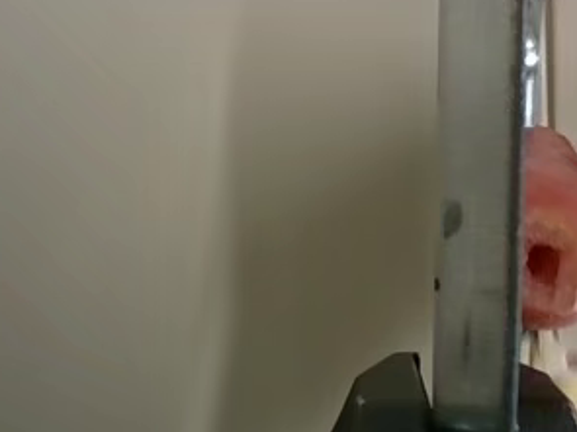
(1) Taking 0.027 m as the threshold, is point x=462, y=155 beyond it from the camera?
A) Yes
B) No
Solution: A
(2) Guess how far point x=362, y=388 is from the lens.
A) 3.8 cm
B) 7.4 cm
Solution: B
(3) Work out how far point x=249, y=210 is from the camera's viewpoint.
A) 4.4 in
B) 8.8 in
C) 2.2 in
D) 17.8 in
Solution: A
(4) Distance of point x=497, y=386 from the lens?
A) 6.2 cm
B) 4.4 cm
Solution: A
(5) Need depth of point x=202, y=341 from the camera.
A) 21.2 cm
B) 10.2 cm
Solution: B
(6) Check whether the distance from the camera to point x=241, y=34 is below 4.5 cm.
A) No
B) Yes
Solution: A
